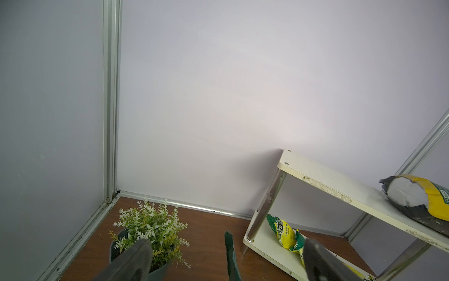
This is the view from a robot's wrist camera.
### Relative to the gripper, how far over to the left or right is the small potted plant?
Close to 16.5 cm left.

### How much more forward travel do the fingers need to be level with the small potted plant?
Looks like 17.4 cm.

